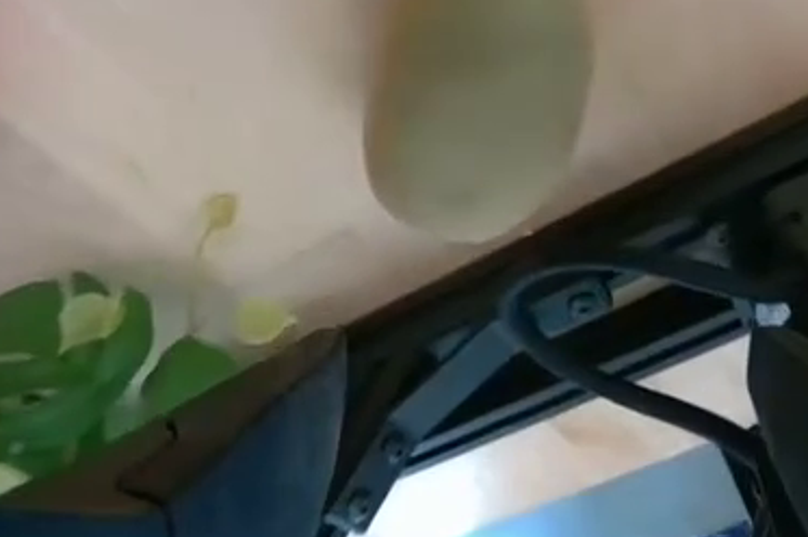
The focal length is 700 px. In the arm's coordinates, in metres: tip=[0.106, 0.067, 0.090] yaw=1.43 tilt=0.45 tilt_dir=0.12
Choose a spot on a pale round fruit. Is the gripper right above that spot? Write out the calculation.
Pale round fruit: at (477, 105)
Going straight down, the gripper lands at: (497, 135)
Error right in the picture ≈ -0.004 m
Error up in the picture ≈ 0.006 m
Picture right, in the arm's axes = (cos(yaw), sin(yaw)) = (cos(1.43), sin(1.43)) = (0.140, 0.990)
Picture up, in the arm's axes = (-sin(yaw), cos(yaw)) = (-0.990, 0.140)
Move = error right * picture right + error up * picture up = -0.004 * (0.140, 0.990) + 0.006 * (-0.990, 0.140) = (-0.006, -0.003) m
Target = tip + move = (0.106, 0.067) + (-0.006, -0.003) = (0.100, 0.064) m
Length of the move = sqrt((-0.006)^2 + (-0.003)^2) = 0.007 m
Lined up (within 0.02 m)? 0.007 < 0.02, so yes
